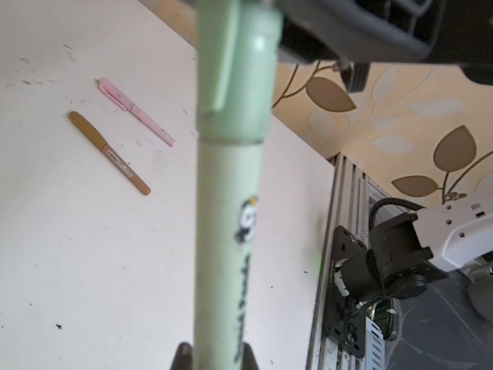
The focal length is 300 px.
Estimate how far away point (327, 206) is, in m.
0.58
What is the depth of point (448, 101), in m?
0.57
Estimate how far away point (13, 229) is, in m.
0.30
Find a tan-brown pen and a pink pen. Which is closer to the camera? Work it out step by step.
Tan-brown pen: at (80, 122), depth: about 39.1 cm
Pink pen: at (107, 88), depth: about 44.6 cm
Comparison: 39.1 < 44.6
Answer: tan-brown pen
